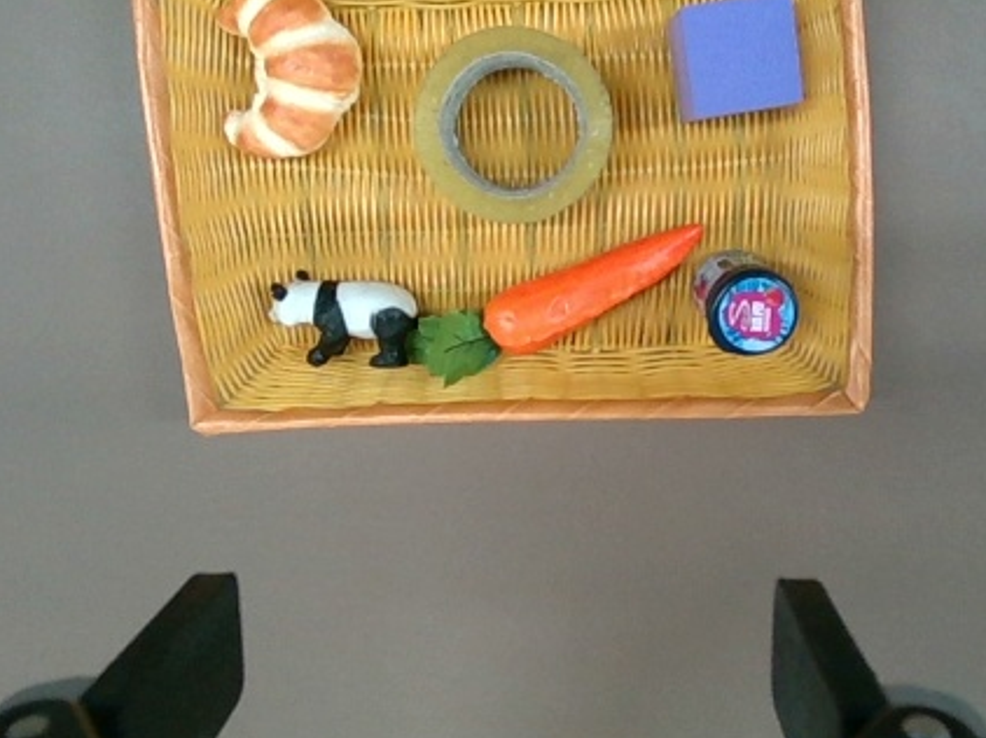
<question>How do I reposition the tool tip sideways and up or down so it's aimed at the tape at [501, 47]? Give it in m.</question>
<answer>0.025 m left; 0.167 m up</answer>
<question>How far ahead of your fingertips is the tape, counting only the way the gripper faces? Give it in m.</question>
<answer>0.355 m</answer>
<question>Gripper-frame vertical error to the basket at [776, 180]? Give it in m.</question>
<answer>0.095 m up</answer>
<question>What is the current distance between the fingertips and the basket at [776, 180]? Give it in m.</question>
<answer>0.436 m</answer>
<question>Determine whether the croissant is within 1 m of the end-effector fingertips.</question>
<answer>yes</answer>
